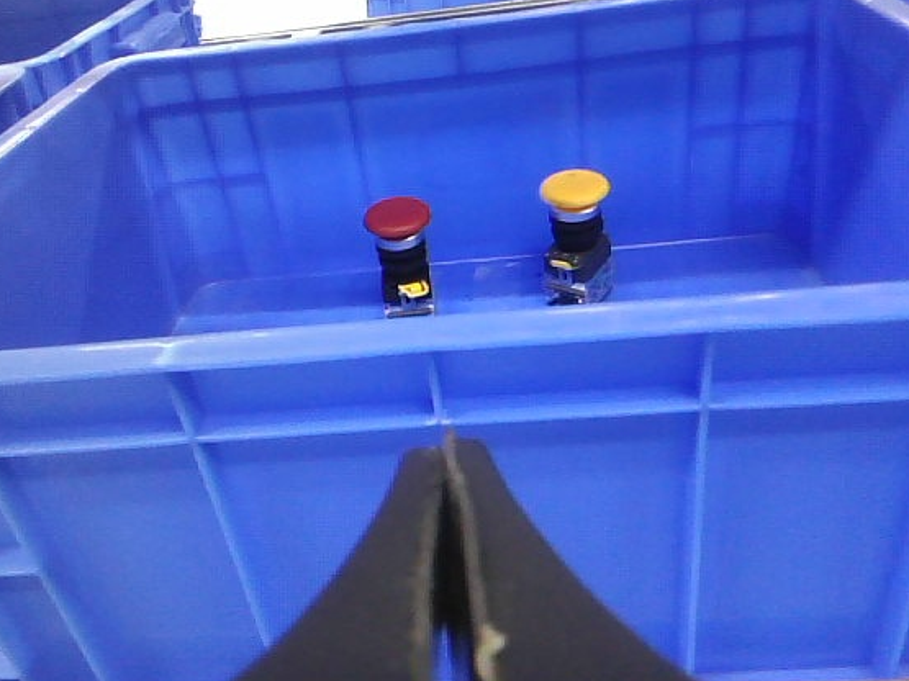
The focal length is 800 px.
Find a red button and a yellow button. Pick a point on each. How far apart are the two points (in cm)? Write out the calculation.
Red button: at (395, 218), depth ≈ 45.6 cm
Yellow button: at (577, 189), depth ≈ 45.1 cm
Offset in the image plane ≈ 10.3 cm
Depth offset = 45.6 − 45.1 = 0.5 cm
Distance = √(offset in the image plane² + depth offset²) = √(10.3² + 0.5²) = 10.3 cm
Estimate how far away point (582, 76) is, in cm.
47.8
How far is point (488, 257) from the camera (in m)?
0.545
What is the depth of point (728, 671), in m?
0.272
